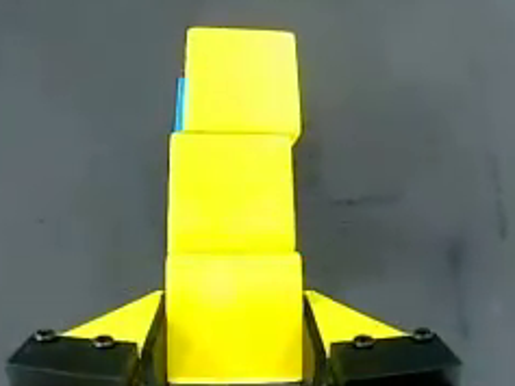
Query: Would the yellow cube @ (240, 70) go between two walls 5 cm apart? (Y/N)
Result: Y
